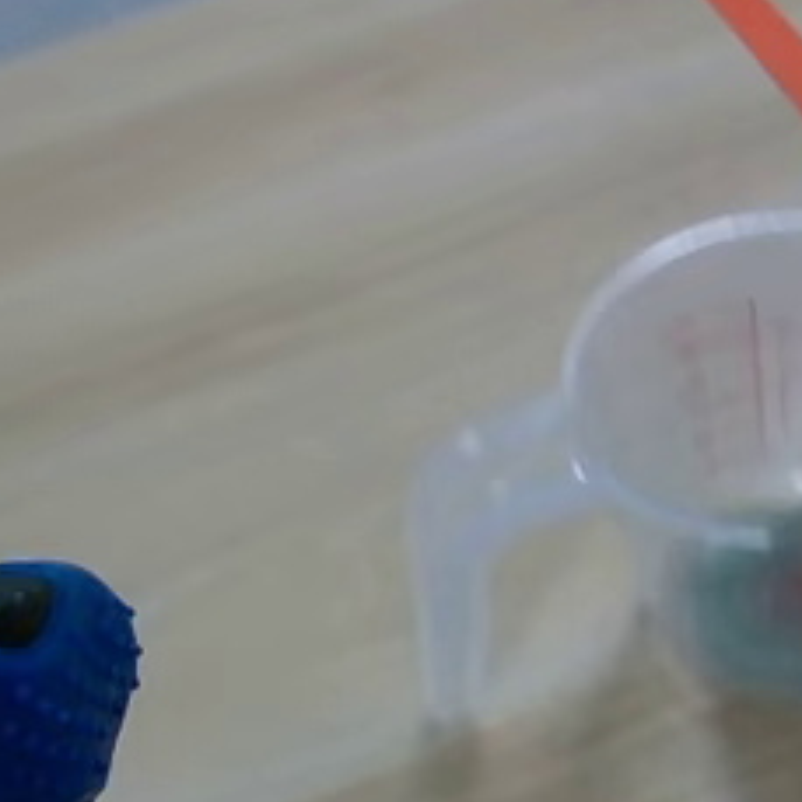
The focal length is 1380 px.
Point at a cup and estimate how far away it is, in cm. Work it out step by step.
Position in the image: (765, 369)
Edges: (702, 224), (734, 689)
Size in pixels = √((734 − 702)² + (689 − 224)²) = 466 px
Real size ≈ 11.2 cm
Distance = focal length × real size / size in pixels = 1380 × 11.2 / 466 = 33.2 cm
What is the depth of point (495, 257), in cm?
45.7
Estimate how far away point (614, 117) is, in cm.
49.3
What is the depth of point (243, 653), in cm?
37.5
